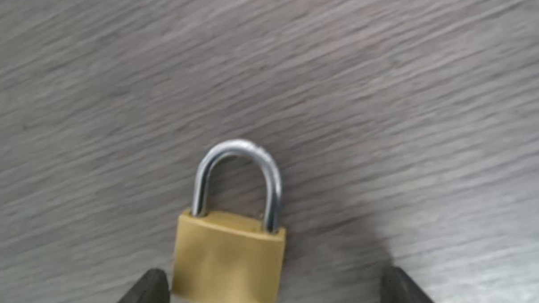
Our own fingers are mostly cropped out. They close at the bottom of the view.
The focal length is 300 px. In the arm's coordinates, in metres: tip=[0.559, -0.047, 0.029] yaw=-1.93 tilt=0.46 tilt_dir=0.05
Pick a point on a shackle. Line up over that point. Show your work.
Shackle: pixel (238, 147)
Where the gripper would land: (269, 290)
Offset right in the picture ≈ -0.011 m
Offset up in the picture ≈ 0.042 m
Picture right, in the arm's axes = (cos(yaw), sin(yaw)) = (cos(-1.93), sin(-1.93)) = (-0.352, -0.936)
Picture up, in the arm's axes = (-sin(yaw), cos(yaw)) = (0.936, -0.352)
Move = offset right * picture right + offset up * picture up = -0.011 * (-0.352, -0.936) + 0.042 * (0.936, -0.352) = (0.043, -0.004) m
Target = tip + move = (0.559, -0.047) + (0.043, -0.004) = (0.602, -0.051) m
Distance to move = sqrt(0.043^2 + (-0.004)^2) = 0.043 m
Lined up already (within 0.02 m)? 0.043 >= 0.02, so no
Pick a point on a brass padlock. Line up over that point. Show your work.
Brass padlock: pixel (229, 249)
Where the gripper would land: (269, 290)
Offset right in the picture ≈ -0.012 m
Offset up in the picture ≈ 0.013 m
Picture right, in the arm's axes = (cos(yaw), sin(yaw)) = (cos(-1.93), sin(-1.93)) = (-0.352, -0.936)
Picture up, in the arm's axes = (-sin(yaw), cos(yaw)) = (0.936, -0.352)
Move = offset right * picture right + offset up * picture up = -0.012 * (-0.352, -0.936) + 0.013 * (0.936, -0.352) = (0.016, 0.007) m
Target = tip + move = (0.559, -0.047) + (0.016, 0.007) = (0.575, -0.040) m
Distance to move = sqrt(0.016^2 + 0.007^2) = 0.017 m
Lined up already (within 0.02 m)? 0.017 < 0.02, so yes
